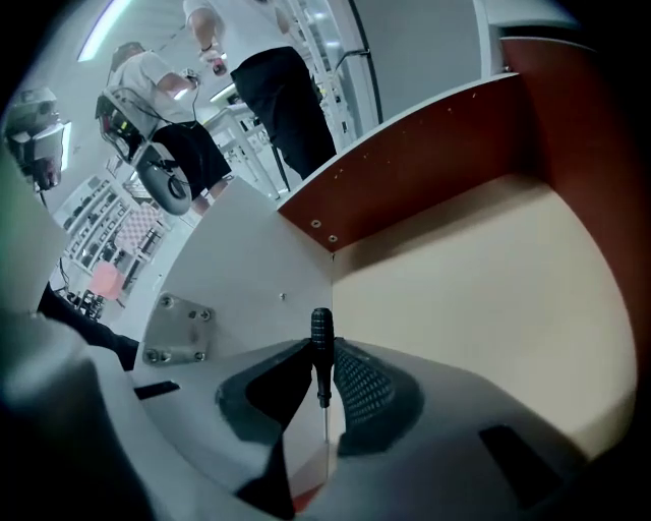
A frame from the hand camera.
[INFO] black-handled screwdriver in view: Yes.
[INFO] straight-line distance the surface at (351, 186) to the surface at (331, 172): 2.4 centimetres.
